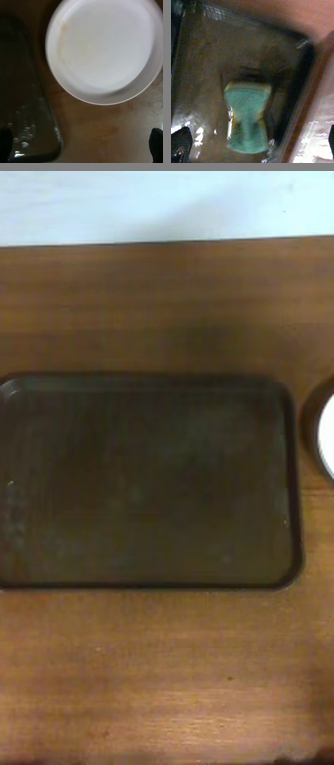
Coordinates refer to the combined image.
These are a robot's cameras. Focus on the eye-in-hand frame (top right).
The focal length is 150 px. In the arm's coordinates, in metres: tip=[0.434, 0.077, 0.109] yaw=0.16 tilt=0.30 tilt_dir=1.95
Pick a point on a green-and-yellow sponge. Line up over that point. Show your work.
Green-and-yellow sponge: pixel (247, 115)
Spot straight below the gripper: (266, 96)
Gap right in the picture ≈ -0.023 m
Gap up in the picture ≈ -0.025 m
Picture right, in the arm's axes = (cos(yaw), sin(yaw)) = (cos(0.16), sin(0.16)) = (0.987, 0.159)
Picture up, in the arm's axes = (-sin(yaw), cos(yaw)) = (-0.159, 0.987)
Move = gap right * picture right + gap up * picture up = -0.023 * (0.987, 0.159) + (-0.025) * (-0.159, 0.987) = (-0.019, -0.028) m
New position = tip + move = (0.434, 0.077) + (-0.019, -0.028) = (0.415, 0.049) m
Length of the move = sqrt((-0.019)^2 + (-0.028)^2) = 0.034 m
Lined up to begin with (within 0.02 m)? 0.034 >= 0.02, so no
